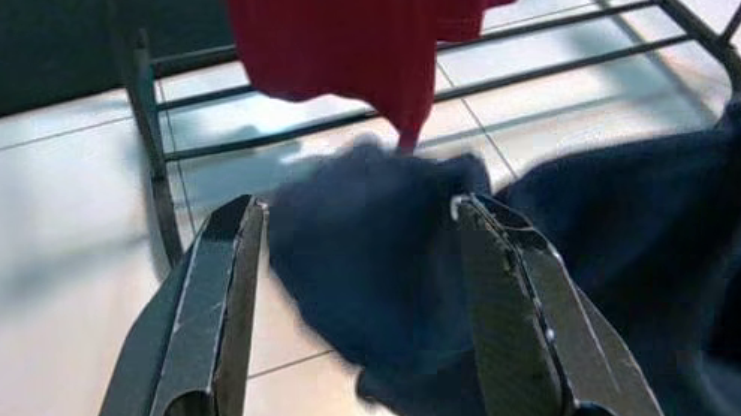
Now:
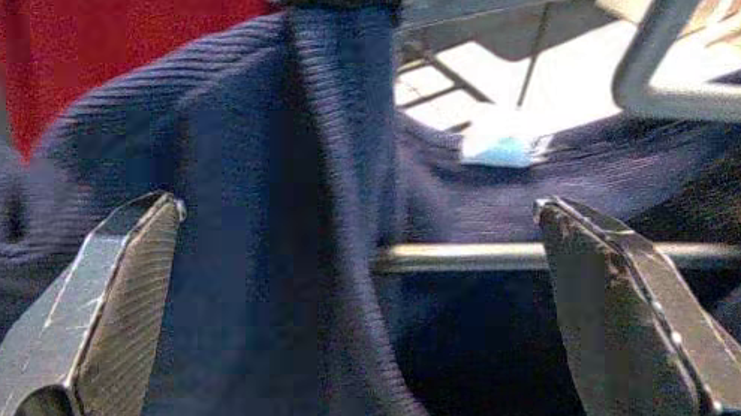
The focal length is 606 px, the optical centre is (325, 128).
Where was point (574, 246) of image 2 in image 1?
on the gripper
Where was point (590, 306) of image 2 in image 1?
on the gripper
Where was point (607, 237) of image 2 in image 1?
on the gripper
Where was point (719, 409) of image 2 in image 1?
on the gripper
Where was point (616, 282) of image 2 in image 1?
on the gripper
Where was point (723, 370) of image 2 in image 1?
on the gripper
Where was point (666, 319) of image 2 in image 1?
on the gripper
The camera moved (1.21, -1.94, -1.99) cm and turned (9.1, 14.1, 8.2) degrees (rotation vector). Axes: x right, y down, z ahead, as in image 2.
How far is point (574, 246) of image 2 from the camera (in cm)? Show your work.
Same point in image 1: it moves with the camera, so can't triangulate
Estimated depth ~ 9.7 cm
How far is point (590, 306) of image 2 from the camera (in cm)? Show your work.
Same point in image 1: it moves with the camera, so can't triangulate
Estimated depth ~ 9.0 cm
